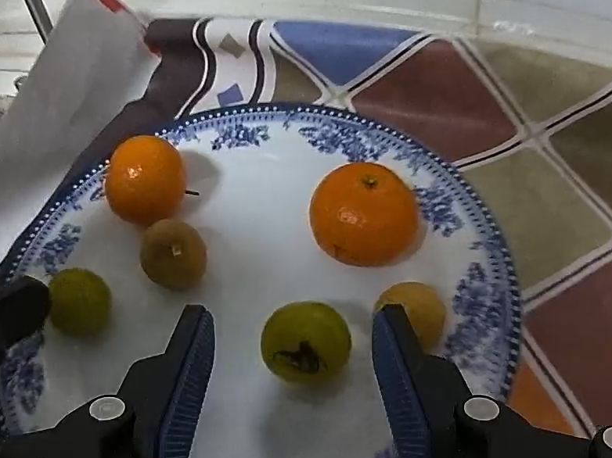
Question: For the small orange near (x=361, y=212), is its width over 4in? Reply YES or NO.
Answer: NO

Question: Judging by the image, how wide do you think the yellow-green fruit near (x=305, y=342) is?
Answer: 1.1in

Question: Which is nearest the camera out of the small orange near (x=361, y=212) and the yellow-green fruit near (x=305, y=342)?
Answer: The yellow-green fruit

